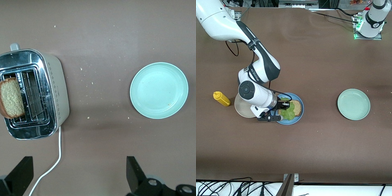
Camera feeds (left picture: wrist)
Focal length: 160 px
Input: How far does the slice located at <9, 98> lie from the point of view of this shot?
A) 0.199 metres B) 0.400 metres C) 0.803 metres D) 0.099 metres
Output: B)
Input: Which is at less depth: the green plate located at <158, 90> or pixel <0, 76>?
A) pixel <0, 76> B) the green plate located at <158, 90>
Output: A)
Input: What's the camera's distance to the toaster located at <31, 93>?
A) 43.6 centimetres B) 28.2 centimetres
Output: A)
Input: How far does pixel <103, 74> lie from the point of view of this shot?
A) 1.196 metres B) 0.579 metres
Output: B)
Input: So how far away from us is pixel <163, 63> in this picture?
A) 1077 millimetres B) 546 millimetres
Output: B)
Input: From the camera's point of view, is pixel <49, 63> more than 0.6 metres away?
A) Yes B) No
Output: B)
